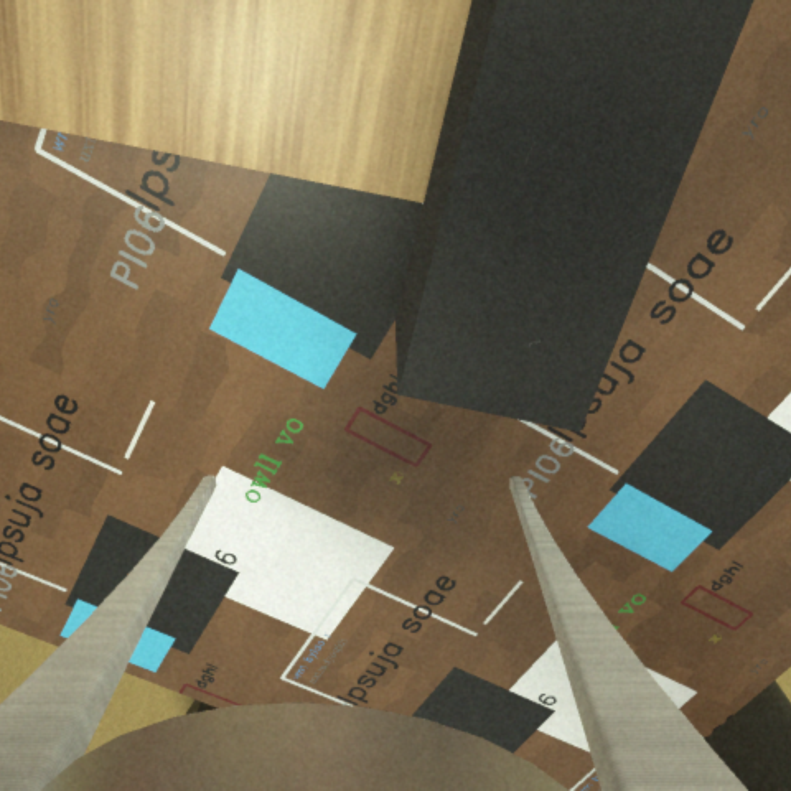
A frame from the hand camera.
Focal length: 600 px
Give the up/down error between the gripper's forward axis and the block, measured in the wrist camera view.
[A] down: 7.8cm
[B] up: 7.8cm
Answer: [B] up: 7.8cm
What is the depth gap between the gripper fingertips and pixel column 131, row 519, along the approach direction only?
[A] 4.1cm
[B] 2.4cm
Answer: [A] 4.1cm
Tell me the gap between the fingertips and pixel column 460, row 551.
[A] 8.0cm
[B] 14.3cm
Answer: [A] 8.0cm
